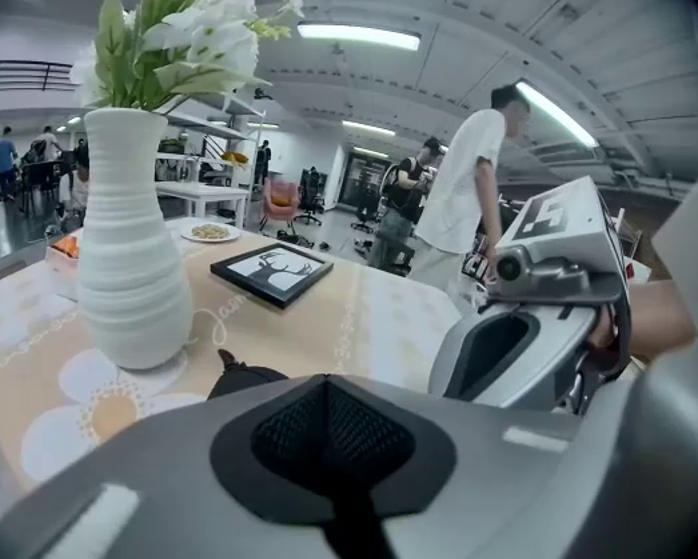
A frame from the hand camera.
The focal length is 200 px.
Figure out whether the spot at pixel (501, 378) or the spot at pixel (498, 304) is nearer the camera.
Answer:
Closer: the spot at pixel (501, 378)
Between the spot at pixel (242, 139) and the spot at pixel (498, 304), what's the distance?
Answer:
That's roughly 368.8 cm.
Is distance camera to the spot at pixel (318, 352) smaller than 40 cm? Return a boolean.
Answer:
true
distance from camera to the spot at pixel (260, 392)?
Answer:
Depth: 8.1 cm.
